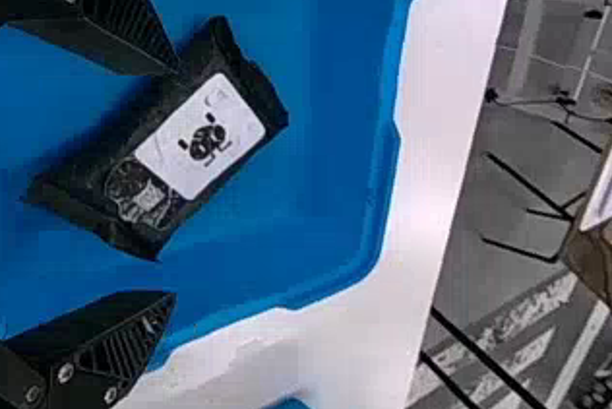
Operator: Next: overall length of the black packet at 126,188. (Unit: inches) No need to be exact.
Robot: I make the black packet at 126,188 about 5 inches.
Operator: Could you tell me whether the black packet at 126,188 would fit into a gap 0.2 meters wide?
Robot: Yes.
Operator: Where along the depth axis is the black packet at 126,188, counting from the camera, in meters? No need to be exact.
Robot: I'd say 0.22 meters.
